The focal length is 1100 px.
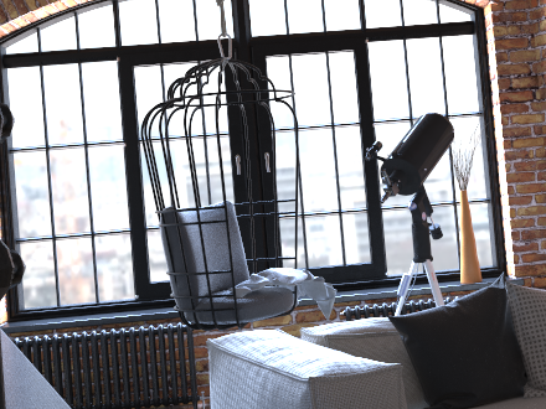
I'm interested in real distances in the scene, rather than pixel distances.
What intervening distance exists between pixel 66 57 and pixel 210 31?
38055mm

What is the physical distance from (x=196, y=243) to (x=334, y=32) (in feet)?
7.21

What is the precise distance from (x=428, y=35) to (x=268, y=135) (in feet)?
3.72

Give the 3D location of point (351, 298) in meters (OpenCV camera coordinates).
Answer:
(0.44, 0.52, 6.19)

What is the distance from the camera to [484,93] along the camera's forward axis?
6448mm

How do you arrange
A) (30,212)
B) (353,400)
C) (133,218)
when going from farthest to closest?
(30,212)
(133,218)
(353,400)

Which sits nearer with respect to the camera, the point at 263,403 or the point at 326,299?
the point at 263,403

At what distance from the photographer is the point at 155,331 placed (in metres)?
6.01

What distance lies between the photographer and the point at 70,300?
43.5 metres

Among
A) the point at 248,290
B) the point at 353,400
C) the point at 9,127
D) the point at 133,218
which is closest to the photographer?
the point at 9,127

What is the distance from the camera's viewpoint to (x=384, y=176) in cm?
523

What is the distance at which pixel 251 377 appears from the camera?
128 inches

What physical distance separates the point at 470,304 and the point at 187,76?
1743mm

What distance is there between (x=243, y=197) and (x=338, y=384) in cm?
374

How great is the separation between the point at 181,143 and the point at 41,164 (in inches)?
213

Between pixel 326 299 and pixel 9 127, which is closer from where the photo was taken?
pixel 9 127

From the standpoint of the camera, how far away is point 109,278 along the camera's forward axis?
143 feet

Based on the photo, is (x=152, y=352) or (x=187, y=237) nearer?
(x=187, y=237)

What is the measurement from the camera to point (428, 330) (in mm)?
3499

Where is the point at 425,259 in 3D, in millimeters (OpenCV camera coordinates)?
(751, 273, 5410)

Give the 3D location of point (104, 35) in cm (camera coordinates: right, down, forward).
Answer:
(-659, -668, 4369)

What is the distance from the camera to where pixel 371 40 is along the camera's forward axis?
6.51 m

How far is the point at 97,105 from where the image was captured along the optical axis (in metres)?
43.7
